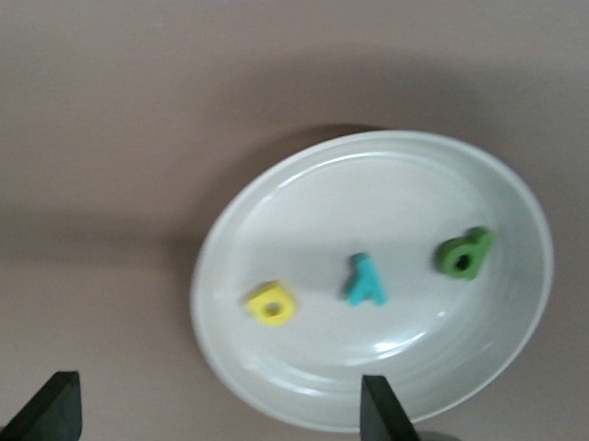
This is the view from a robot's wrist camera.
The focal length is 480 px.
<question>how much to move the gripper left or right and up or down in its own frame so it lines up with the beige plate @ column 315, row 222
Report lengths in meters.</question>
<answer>0.045 to the right and 0.041 up</answer>
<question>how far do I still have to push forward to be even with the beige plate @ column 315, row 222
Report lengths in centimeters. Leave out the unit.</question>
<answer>10.9</answer>
